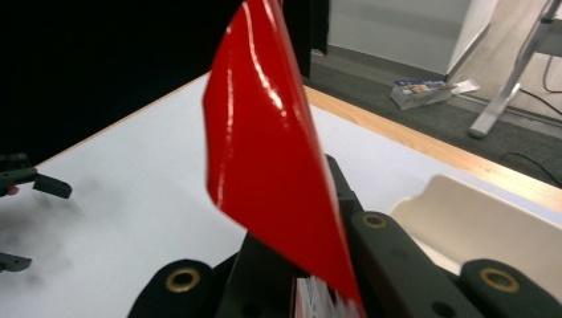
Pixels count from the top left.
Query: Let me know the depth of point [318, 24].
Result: about 172.8 cm
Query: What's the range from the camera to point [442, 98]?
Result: about 142.3 cm
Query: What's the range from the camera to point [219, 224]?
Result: about 34.3 cm
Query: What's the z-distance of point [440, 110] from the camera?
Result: about 137.7 cm
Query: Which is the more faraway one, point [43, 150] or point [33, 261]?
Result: point [43, 150]
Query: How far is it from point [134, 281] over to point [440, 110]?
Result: about 146.2 cm
